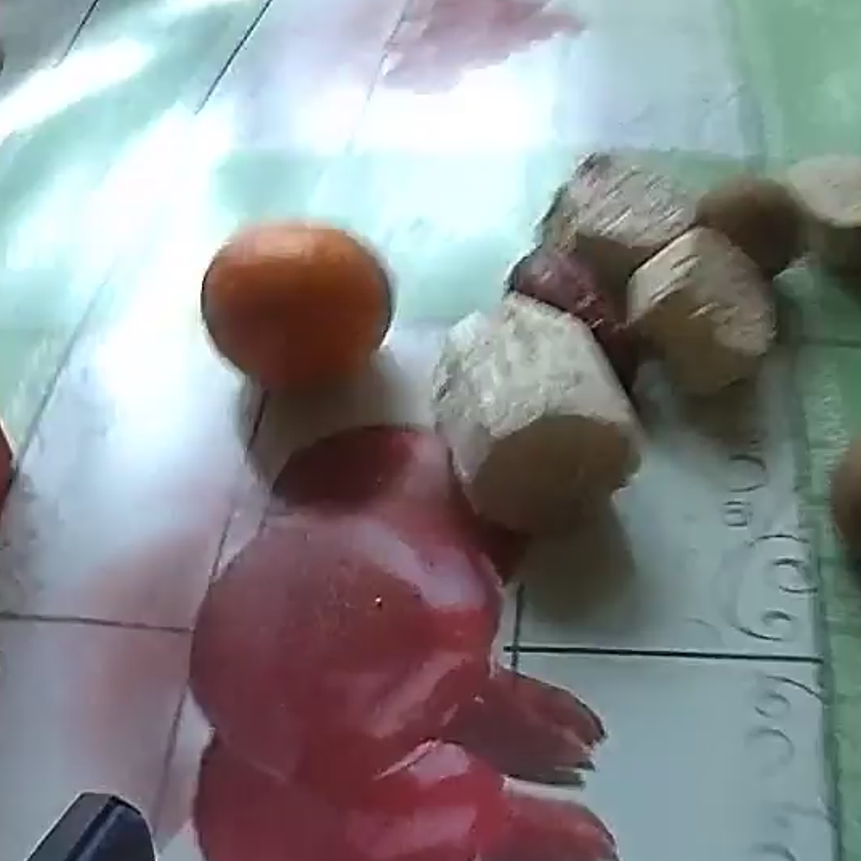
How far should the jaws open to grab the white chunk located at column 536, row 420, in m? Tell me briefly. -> My estimate is 0.027 m.
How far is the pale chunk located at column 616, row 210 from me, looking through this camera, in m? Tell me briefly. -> It's 0.179 m away.
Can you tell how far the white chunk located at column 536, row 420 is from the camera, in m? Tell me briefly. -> Its depth is about 0.141 m.
